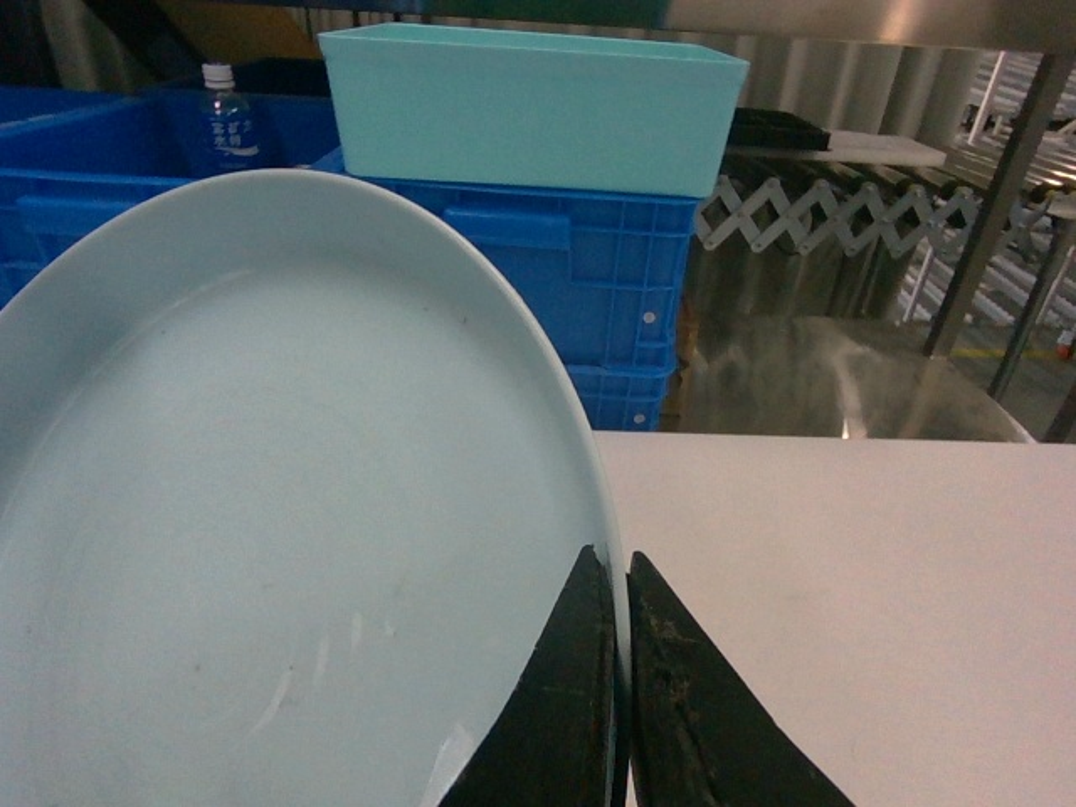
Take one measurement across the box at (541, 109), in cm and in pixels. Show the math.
Actual size ≈ 30.3 cm
Endpoints: (333, 96), (730, 122)
Apparent size = √((730 − 333)² + (122 − 96)²) = 398 px
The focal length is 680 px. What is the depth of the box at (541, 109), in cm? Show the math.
Depth = focal length × actual size ÷ apparent size = 680 × 30.3 ÷ 398 = 51.8 cm
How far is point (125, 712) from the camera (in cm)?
13.3
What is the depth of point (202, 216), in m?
0.135
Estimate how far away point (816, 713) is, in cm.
39.3
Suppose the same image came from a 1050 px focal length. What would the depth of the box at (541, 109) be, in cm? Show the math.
Depth = focal length × actual size ÷ apparent size = 1050 × 30.3 ÷ 398 = 79.9 cm
